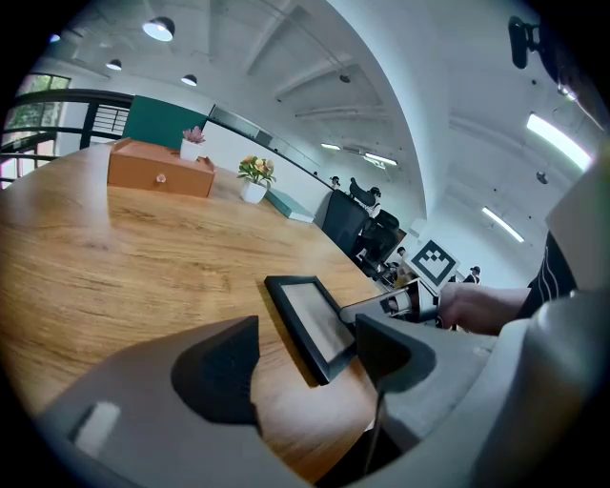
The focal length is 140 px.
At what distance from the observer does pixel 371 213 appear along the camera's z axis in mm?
1495

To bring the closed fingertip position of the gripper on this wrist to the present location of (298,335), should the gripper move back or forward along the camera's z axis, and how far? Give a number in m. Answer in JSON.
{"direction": "forward", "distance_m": 0.040}

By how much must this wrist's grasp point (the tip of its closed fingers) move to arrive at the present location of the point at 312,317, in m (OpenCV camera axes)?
(-0.001, 0.047, 0.077)

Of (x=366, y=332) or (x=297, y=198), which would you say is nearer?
(x=366, y=332)

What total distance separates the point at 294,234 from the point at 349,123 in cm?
473.0

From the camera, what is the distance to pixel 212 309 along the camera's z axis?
0.429ft

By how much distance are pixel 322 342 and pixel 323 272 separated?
7.51 inches

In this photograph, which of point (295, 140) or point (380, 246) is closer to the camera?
point (380, 246)

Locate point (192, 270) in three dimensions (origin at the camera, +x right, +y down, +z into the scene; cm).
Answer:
(-14.4, 3.0, 15.1)

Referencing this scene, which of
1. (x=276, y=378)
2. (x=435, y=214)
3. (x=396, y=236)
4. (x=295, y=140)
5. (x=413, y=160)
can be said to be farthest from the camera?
(x=295, y=140)

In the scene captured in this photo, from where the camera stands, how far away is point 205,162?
311 millimetres

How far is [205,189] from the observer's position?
0.972 feet

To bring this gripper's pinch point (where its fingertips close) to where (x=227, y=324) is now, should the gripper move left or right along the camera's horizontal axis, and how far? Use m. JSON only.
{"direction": "left", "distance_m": 0.052}

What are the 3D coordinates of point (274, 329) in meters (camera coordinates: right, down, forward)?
(-0.038, 0.099, 0.154)

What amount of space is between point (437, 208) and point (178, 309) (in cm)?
512.7

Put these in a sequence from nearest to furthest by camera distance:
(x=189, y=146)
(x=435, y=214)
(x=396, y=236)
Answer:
1. (x=189, y=146)
2. (x=396, y=236)
3. (x=435, y=214)

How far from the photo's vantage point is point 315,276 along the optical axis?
278mm

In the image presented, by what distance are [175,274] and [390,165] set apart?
5.16m

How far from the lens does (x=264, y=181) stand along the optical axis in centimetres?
43.2

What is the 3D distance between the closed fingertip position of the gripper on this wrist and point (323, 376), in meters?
0.08

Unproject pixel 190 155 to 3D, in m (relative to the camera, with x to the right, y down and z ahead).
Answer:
(-0.283, -0.219, 0.258)

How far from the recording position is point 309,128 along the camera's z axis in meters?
4.60

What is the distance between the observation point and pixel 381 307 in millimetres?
180

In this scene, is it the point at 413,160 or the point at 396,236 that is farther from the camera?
the point at 413,160

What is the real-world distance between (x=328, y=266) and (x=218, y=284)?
0.902ft

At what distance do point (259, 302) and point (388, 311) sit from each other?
17.6 centimetres

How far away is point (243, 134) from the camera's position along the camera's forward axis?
0.61 m
